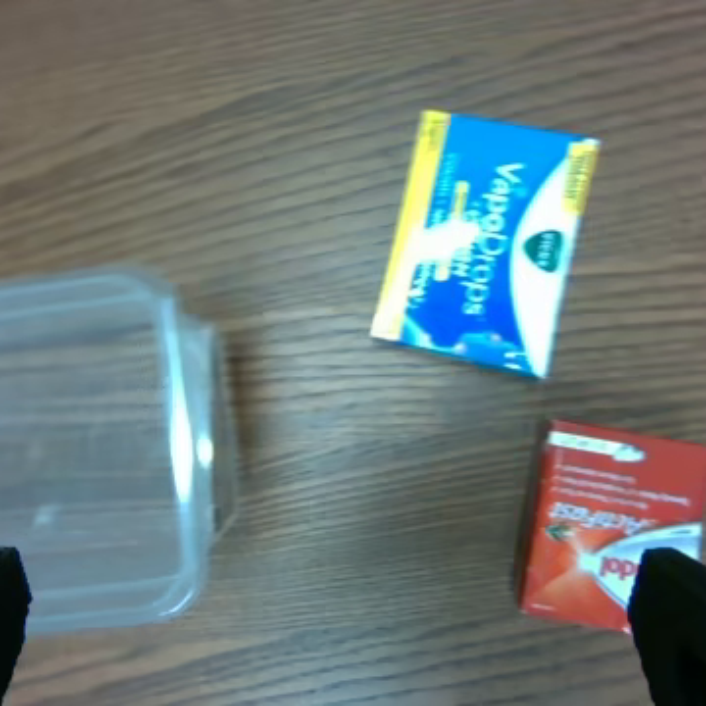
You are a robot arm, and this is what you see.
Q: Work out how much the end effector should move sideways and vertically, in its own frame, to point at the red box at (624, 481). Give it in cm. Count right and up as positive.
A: +13.2, -9.6
